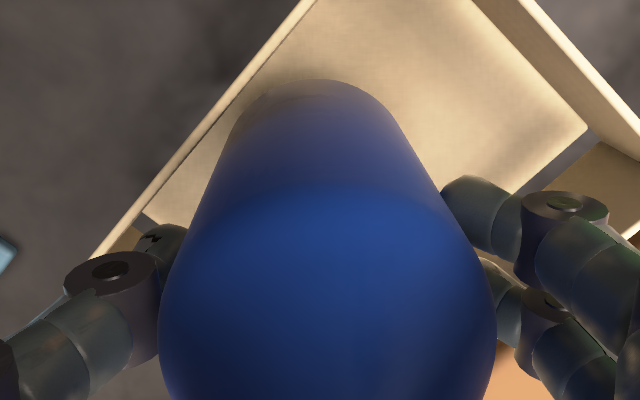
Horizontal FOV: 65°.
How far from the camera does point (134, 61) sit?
20.9 cm

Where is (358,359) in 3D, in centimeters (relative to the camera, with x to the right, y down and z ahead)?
(0.5, 2.3, 7.1)

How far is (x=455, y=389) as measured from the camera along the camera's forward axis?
0.077 m

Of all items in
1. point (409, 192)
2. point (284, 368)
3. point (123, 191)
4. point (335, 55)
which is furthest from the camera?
point (123, 191)

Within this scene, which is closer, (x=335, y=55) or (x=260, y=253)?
(x=260, y=253)

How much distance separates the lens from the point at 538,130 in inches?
8.16

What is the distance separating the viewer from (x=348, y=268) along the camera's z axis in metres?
0.078

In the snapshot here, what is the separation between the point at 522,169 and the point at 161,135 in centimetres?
15.8

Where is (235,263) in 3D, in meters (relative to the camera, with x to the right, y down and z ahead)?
(-0.014, 0.010, 0.082)

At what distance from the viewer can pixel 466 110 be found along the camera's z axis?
20.5 centimetres

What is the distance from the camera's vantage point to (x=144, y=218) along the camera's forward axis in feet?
0.779

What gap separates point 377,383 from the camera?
0.069 m

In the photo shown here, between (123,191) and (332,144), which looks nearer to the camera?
(332,144)

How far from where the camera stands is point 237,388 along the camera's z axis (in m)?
0.073

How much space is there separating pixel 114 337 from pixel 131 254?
0.071 feet

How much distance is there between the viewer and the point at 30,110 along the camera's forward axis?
218 mm

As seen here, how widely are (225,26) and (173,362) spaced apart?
6.01 inches

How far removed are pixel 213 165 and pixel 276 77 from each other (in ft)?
0.156

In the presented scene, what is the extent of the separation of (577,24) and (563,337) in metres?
0.150

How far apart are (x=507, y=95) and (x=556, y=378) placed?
0.134 meters

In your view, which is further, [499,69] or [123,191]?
[123,191]

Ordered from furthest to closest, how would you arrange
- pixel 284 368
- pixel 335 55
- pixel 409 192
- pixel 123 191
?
pixel 123 191
pixel 335 55
pixel 409 192
pixel 284 368

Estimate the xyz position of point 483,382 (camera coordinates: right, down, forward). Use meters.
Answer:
(0.029, 0.032, 0.088)
